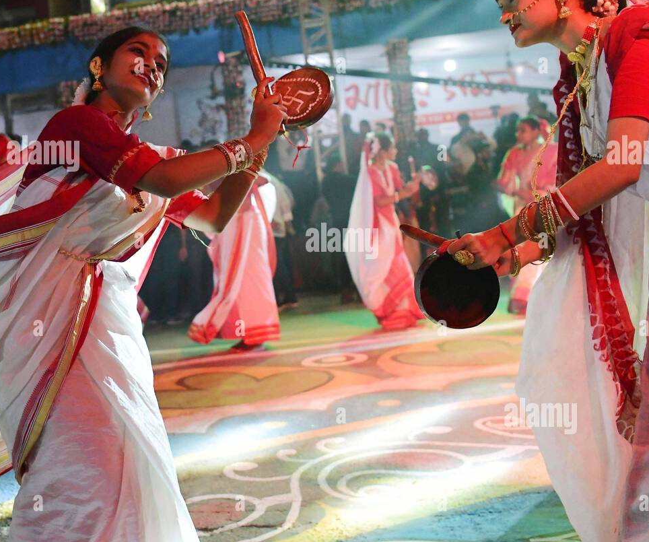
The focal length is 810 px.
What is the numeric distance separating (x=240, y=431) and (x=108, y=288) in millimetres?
2091

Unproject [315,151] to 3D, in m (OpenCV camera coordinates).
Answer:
(-0.10, -1.40, 9.45)

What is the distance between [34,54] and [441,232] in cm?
535

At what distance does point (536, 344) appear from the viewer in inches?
80.4

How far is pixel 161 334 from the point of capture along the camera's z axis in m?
8.23

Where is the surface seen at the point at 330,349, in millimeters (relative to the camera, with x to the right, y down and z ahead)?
(45, 598, 6171)

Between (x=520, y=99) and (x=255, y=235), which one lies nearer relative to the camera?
(x=255, y=235)

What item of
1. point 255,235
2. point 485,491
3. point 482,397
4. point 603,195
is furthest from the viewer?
point 255,235

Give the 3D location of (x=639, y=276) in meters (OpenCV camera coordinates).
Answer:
(0.81, 0.01, 2.06)

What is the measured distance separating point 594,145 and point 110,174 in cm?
113

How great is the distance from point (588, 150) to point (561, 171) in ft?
0.41

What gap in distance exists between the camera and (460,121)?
392 inches

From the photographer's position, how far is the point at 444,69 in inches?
411

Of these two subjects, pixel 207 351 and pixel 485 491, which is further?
pixel 207 351

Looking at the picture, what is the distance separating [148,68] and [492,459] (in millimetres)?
2036

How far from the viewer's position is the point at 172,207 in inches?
82.8

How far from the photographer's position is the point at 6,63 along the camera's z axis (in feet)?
32.5

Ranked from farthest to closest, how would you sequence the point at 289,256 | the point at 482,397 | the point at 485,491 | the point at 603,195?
the point at 289,256 > the point at 482,397 > the point at 485,491 > the point at 603,195

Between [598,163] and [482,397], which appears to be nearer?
[598,163]

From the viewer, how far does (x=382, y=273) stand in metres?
7.08

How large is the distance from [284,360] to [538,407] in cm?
391

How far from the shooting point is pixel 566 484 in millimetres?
1945

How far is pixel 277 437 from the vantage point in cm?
373
